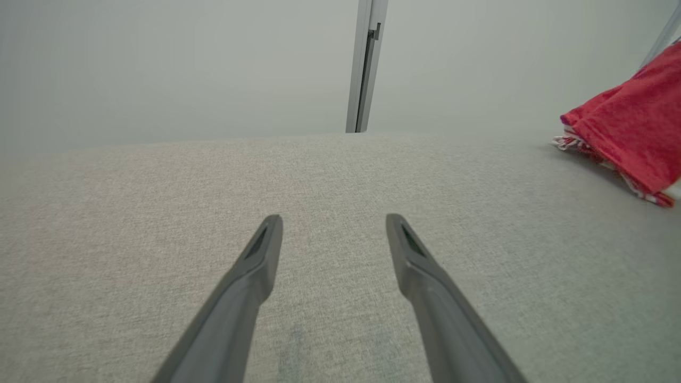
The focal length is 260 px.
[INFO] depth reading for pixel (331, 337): 0.147 metres.
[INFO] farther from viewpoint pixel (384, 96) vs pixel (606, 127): Pixel (384, 96).
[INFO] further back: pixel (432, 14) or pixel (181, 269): Pixel (432, 14).
